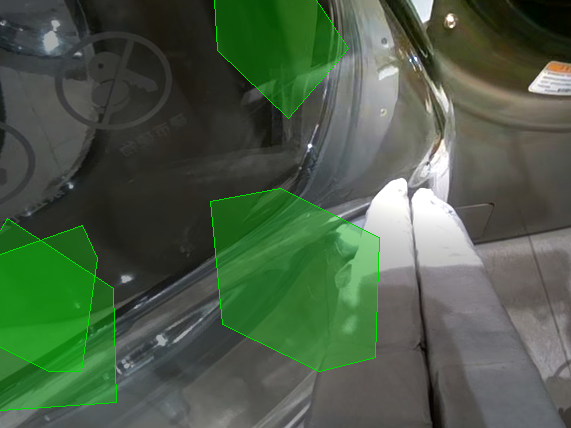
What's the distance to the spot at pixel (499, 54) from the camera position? 455 millimeters or so.
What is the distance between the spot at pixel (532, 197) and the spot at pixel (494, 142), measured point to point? roughly 161 millimeters
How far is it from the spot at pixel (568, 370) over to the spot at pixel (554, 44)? I get 460 millimeters.
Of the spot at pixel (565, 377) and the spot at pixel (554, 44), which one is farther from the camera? It would be the spot at pixel (565, 377).
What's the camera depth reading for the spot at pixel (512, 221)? About 685 millimeters from the camera.
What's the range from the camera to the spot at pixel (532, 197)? The camera is 628 millimeters from the spot at pixel (532, 197).
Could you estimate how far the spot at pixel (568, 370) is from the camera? Depth: 645 millimeters.
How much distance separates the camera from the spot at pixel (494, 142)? Approximately 517 millimeters.
